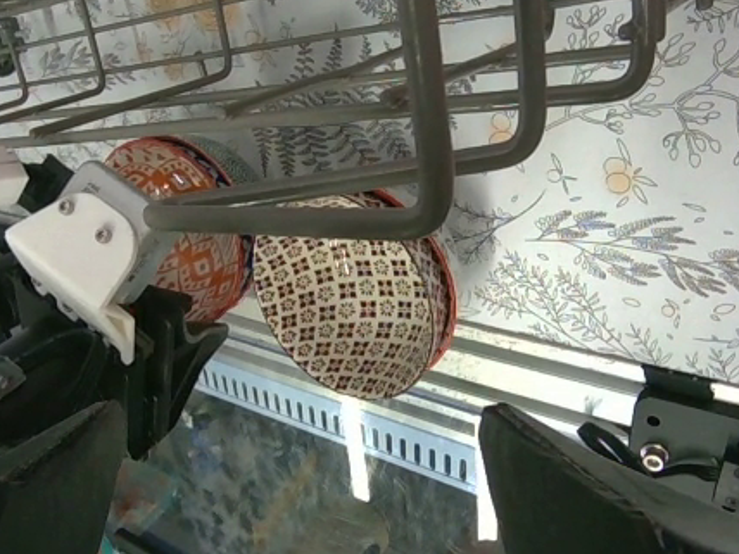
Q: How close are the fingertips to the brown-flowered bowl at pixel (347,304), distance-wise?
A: 19.7 cm
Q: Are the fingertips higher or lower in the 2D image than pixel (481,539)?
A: higher
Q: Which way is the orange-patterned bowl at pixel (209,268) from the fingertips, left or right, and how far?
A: 6.1 cm left
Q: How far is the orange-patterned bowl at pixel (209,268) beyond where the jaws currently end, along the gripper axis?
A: 21.8 cm
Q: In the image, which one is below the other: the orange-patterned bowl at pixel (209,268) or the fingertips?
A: the fingertips
